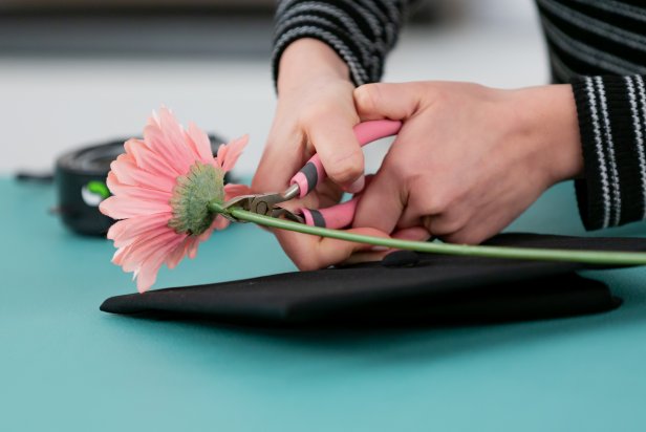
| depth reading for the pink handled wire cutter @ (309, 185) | 71.3 cm. |
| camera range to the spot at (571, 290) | 64.8 cm. |
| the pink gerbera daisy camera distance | 66.6 cm. |
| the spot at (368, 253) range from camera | 72.8 cm. |
